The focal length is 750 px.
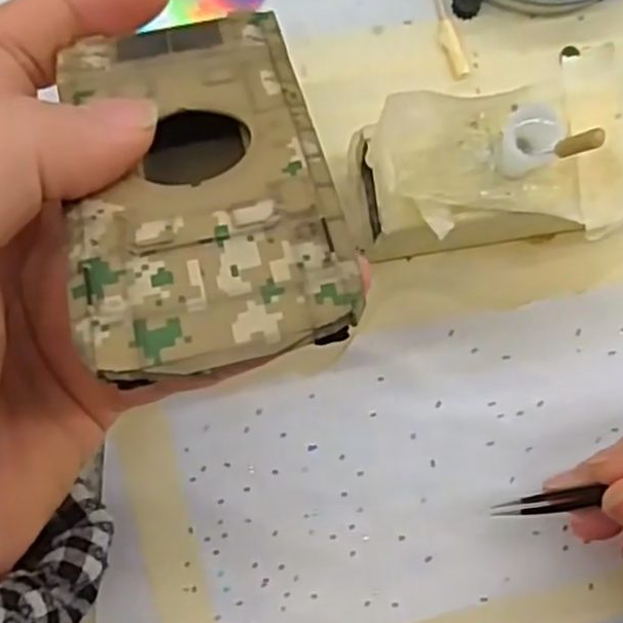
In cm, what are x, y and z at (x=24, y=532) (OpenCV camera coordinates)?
(-6.1, 4.8, 16.0)

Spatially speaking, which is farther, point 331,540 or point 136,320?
point 331,540

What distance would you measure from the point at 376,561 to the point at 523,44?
0.549 feet

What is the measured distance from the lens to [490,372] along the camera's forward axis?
0.739ft

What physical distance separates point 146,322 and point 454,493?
12.7 cm

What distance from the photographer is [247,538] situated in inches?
8.48

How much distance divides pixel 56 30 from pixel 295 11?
0.084m

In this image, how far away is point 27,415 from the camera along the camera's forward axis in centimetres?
16.5

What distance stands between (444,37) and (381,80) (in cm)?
2.4

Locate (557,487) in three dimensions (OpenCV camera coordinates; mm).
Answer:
(71, 51, 205)

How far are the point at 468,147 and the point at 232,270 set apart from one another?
9.6 centimetres

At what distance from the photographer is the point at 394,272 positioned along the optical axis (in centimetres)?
22.9

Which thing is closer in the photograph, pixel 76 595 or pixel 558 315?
pixel 76 595

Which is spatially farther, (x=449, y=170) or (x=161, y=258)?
(x=449, y=170)

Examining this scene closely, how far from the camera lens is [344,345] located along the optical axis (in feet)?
0.738

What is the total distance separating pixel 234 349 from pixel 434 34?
0.156 metres

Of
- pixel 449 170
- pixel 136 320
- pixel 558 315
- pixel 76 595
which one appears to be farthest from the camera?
pixel 558 315

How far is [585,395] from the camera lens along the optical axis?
22.5 cm

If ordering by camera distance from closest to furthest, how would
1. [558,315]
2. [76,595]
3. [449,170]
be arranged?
[76,595] → [449,170] → [558,315]

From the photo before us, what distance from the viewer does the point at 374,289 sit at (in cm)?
22.7

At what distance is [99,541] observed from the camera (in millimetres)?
174

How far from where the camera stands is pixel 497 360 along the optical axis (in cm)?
22.6

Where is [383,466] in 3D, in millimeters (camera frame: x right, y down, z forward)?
(22, 47, 220)
